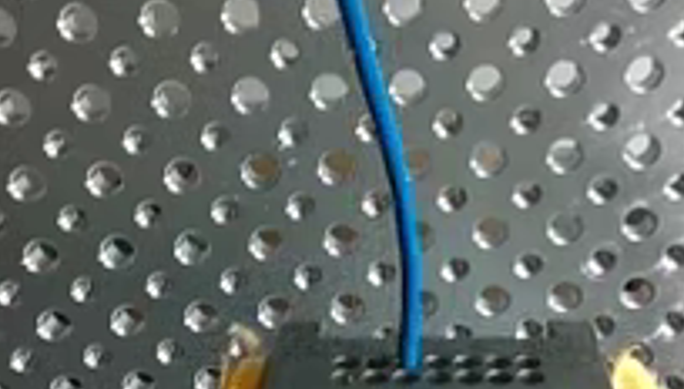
[request] how far away is the black multi-hole connector at (437,383) from the camera in this shot
Roughly is fine.
[reply] 12 centimeters
[request] what is distance of the surface at (189,273) to the camera
Roughly is fine.
[reply] 28 centimeters
[request] The surface at (430,55) is how far from the camera? Roughly is fine.
[reply] 26 centimeters
[request] depth from camera for the surface at (330,25)
Roughly is fine.
[reply] 25 centimeters
[request] How far from the camera would you say the surface at (450,159) is? Roughly is fine.
[reply] 26 centimeters
[request] Work out how far the surface at (615,68) is from the camera's viewpoint. Roughly is fine.
[reply] 25 centimeters
[request] So how far away from us is the surface at (621,31) in this picture? Roughly is fine.
[reply] 25 centimeters
